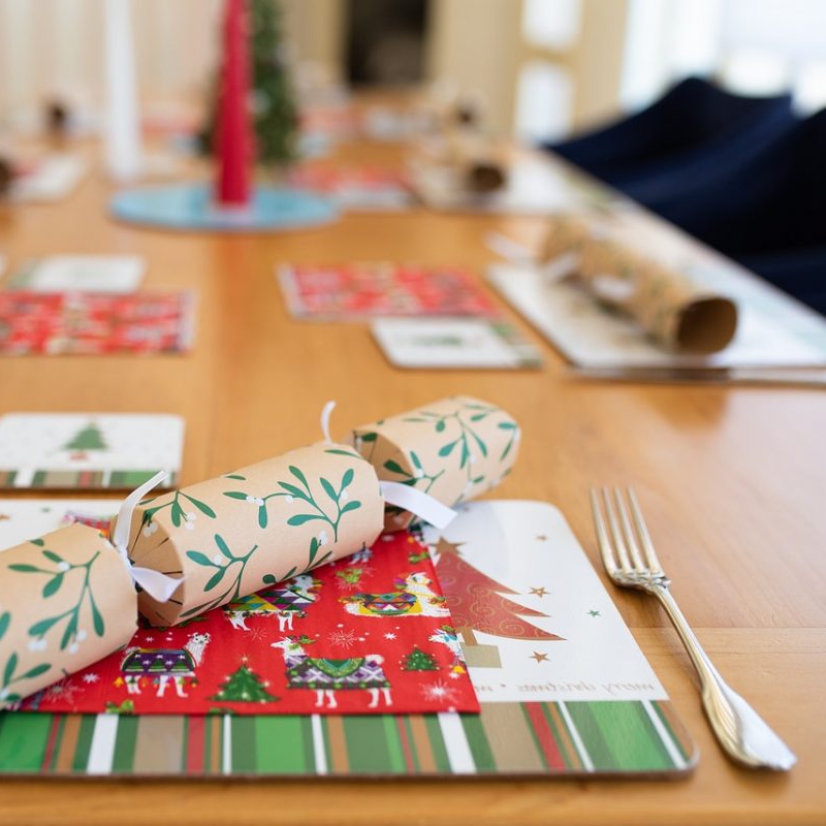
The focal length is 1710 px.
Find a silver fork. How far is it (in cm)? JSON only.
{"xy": [652, 579], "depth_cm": 66.6}
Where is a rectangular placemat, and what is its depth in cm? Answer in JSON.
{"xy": [508, 654], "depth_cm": 61.8}
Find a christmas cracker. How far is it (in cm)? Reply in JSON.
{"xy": [179, 554], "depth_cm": 60.9}
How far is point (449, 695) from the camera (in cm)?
59.2
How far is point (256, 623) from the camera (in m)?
0.633
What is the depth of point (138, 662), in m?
0.605
